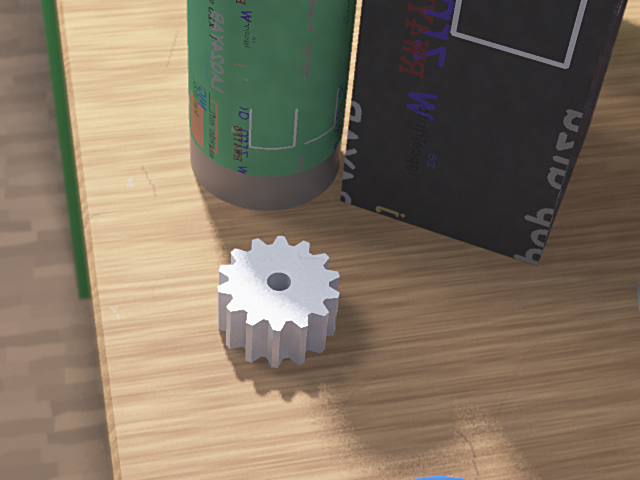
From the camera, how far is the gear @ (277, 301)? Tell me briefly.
That's 34 cm.
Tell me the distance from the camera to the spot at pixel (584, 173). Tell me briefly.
About 40 cm from the camera.
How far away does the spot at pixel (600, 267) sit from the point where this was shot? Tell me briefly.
Looks like 38 cm.
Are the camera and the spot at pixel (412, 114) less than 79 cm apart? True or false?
true
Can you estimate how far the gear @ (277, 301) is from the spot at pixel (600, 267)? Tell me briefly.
Around 10 cm, point to point.
